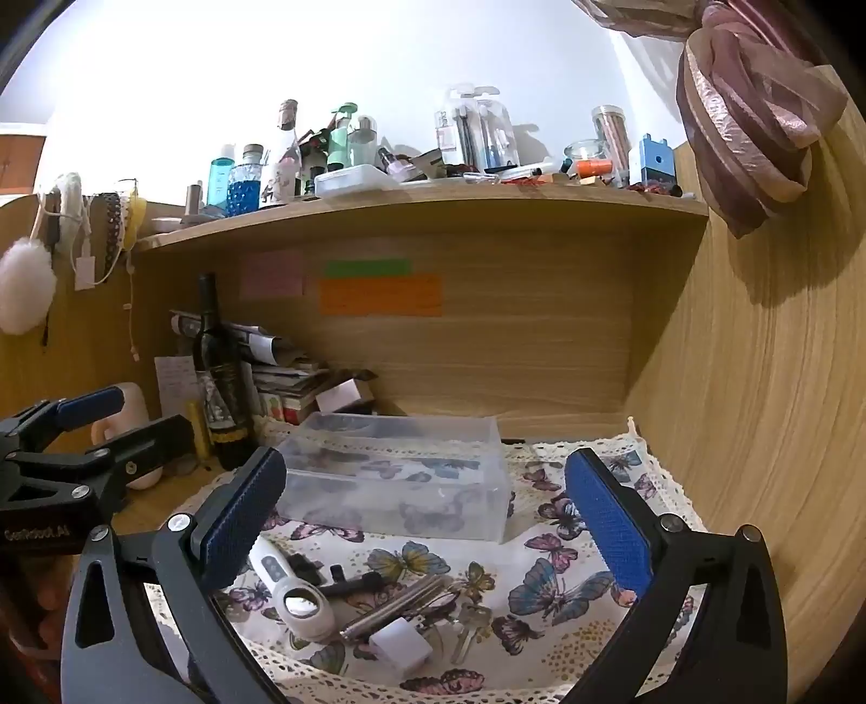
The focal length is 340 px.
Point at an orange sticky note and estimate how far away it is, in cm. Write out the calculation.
Pixel: (416, 294)
Opposite edges: (380, 276), (380, 314)
Apparent size = 314 - 276 = 38 px
True size ≈ 6.2 cm
Distance = focal length × true size / apparent size = 340 × 6.2 / 38 = 55.5 cm
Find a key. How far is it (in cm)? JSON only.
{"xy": [473, 617], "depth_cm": 21.2}
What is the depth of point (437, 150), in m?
0.252
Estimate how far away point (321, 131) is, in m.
0.412
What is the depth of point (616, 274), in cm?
45.9
